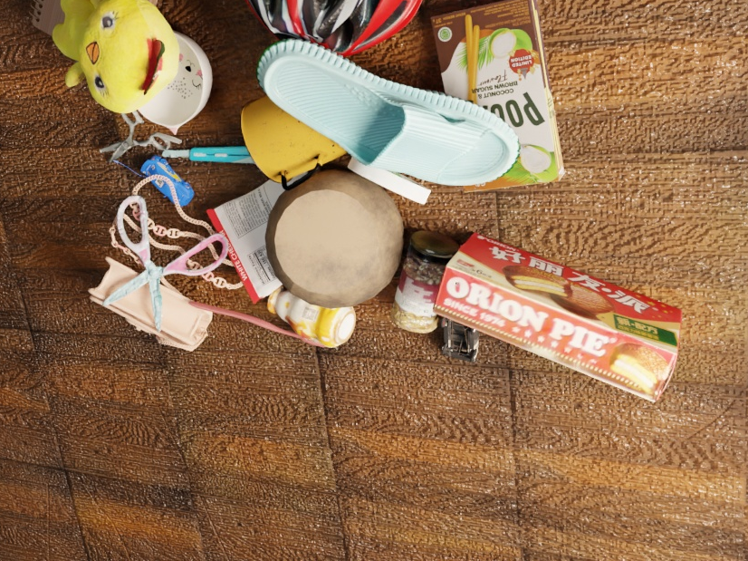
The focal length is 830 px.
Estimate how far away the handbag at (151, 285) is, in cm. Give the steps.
Edges: (106, 258), (212, 316)
Real span ≈ 15.8 cm
Span in the image = √((212 − 106)² + (316 − 258)²) = 121 px
Distance from the camera = focal length × real span ÷ span in the image = 830 × 15.8 ÷ 121 = 108.4 cm
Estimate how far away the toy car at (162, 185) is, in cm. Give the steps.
Edges: (145, 160), (191, 200)
Real span ≈ 7.8 cm
Span in the image = √((191 − 145)² + (200 − 160)²) = 61 px
Distance from the camera = focal length × real span ÷ span in the image = 830 × 7.8 ÷ 61 = 106.1 cm
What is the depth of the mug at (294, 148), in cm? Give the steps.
Edges: (245, 106), (330, 162)
Real span ≈ 11.2 cm
Span in the image = √((330 − 245)² + (162 − 106)²) = 102 px
Distance from the camera = focal length × real span ÷ span in the image = 830 × 11.2 ÷ 102 = 91.1 cm
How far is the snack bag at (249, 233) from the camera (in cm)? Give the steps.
Edges: (237, 197), (281, 285)
Real span ≈ 12.0 cm
Span in the image = √((281 − 237)² + (285 − 197)²) = 98 px
Distance from the camera = focal length × real span ÷ span in the image = 830 × 12.0 ÷ 98 = 101.6 cm
